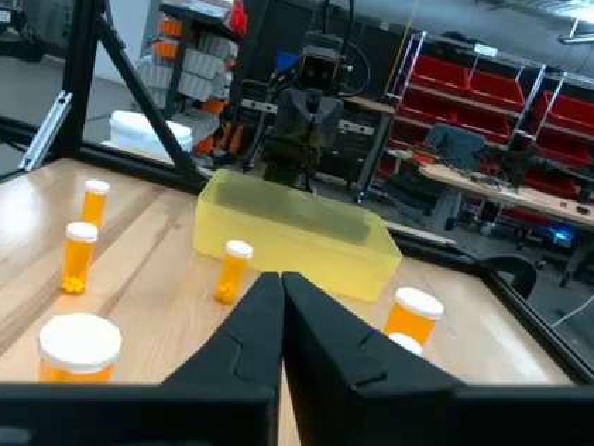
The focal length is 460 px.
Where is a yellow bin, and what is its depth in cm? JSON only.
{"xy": [313, 236], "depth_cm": 53.0}
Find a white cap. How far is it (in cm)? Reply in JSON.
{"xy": [79, 338], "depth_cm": 25.8}
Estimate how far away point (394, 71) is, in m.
4.235
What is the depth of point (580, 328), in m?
2.887
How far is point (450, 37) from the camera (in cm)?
447.8
